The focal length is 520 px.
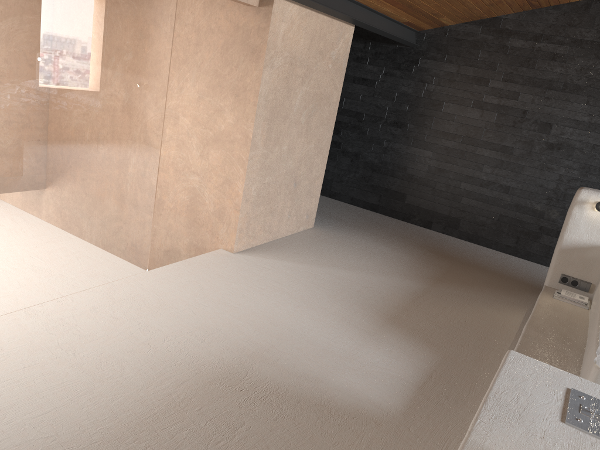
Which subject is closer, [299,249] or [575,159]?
[299,249]

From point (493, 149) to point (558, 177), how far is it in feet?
2.53

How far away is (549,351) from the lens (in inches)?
133

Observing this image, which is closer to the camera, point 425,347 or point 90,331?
point 90,331

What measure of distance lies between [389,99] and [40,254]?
4.72 metres

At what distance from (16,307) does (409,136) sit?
4.87 metres

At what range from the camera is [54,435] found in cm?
218

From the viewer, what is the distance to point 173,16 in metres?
3.33

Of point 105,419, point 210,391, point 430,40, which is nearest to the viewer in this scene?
point 105,419

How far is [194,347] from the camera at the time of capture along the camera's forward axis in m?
3.00

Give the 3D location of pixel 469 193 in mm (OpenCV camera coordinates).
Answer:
(2036, -365, 6257)

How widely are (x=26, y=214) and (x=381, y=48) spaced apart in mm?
4898

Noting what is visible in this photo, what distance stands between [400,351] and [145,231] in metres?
1.96

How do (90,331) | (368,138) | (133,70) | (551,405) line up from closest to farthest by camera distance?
(551,405) → (90,331) → (133,70) → (368,138)

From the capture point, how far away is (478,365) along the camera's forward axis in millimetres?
3432

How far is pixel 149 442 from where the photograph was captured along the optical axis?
224cm

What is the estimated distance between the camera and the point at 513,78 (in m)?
5.81

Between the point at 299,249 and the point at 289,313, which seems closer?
the point at 289,313

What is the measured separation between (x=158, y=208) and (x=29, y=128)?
2.19 m

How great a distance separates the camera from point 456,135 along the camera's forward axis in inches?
245

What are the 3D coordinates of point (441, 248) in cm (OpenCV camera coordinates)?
(160, 27, 588)

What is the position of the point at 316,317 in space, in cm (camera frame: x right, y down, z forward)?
(12, 66, 365)

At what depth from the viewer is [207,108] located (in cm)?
442
